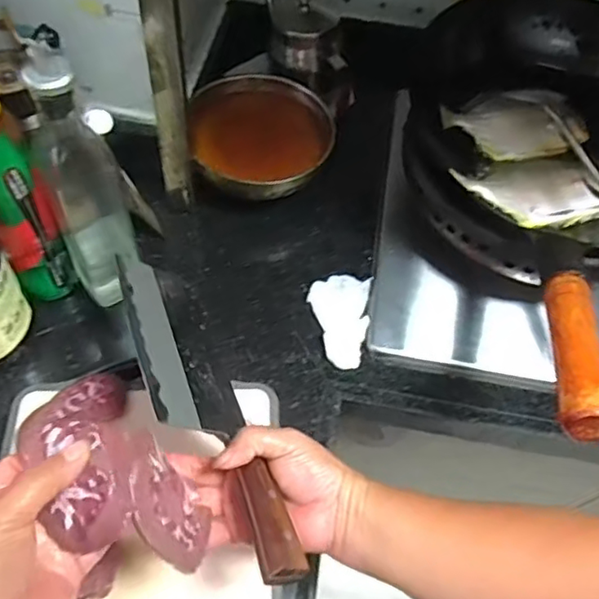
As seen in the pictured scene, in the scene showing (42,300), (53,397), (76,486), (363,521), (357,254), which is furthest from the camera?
(357,254)

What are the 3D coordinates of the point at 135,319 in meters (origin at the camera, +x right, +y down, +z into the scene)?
(-0.123, 0.015, 0.460)

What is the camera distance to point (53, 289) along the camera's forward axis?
611mm

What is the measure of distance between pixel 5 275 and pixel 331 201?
1.239 feet

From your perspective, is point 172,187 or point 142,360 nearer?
point 142,360

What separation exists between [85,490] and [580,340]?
0.34m

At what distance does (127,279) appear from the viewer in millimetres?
493

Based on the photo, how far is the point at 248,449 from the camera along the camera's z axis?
412 mm

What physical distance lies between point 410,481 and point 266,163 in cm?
46.2

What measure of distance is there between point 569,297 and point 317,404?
0.25m

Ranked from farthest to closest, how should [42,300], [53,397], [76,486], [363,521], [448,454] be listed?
[448,454] → [42,300] → [53,397] → [363,521] → [76,486]

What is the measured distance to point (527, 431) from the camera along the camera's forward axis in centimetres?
59.3

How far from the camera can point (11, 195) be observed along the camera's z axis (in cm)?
49.8

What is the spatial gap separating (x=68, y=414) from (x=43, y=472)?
211 mm

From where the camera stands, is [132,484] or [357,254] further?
[357,254]

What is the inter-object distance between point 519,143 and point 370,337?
27.4cm

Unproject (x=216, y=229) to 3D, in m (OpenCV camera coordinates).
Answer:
(-0.093, -0.079, 0.687)

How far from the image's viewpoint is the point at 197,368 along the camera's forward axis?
1.551ft

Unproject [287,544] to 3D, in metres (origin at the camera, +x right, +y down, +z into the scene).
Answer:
(-0.007, 0.154, 0.385)

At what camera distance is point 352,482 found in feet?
1.37

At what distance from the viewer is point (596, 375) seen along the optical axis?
0.41 metres

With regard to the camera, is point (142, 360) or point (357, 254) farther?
point (357, 254)
